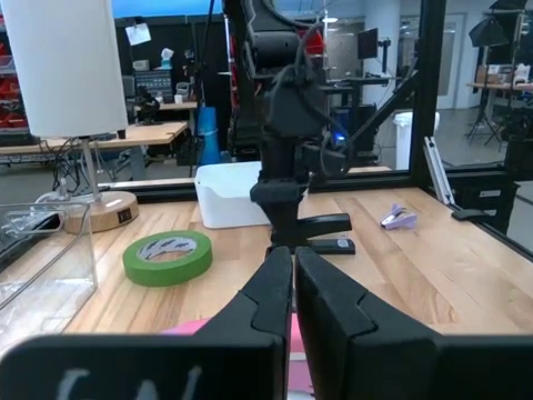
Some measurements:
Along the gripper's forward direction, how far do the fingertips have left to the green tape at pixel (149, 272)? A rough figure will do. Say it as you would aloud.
Thirty centimetres.
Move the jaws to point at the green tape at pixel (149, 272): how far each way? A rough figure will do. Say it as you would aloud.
Left: fifteen centimetres, down: eighteen centimetres.
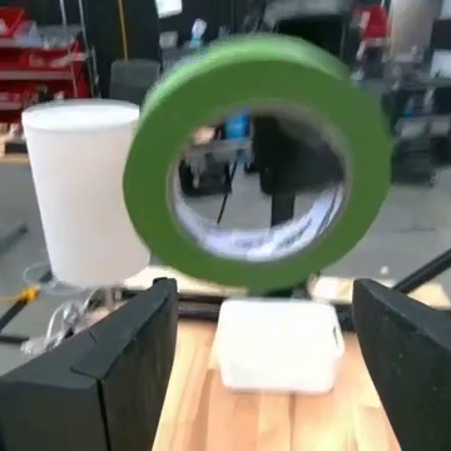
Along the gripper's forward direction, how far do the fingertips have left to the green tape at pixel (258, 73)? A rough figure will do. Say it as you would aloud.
Seven centimetres.
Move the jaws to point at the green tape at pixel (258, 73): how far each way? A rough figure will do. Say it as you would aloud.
Left: zero centimetres, up: six centimetres.
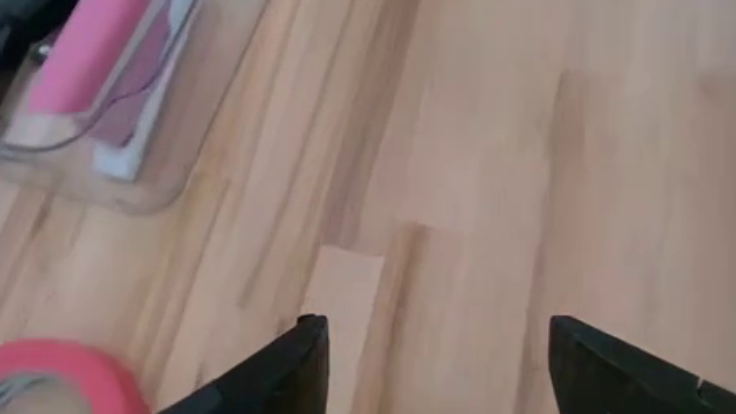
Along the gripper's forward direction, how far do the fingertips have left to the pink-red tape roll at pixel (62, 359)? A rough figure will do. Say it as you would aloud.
Sixteen centimetres.
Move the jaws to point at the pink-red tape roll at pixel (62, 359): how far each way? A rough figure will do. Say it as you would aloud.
Left: twenty centimetres, down: ten centimetres.
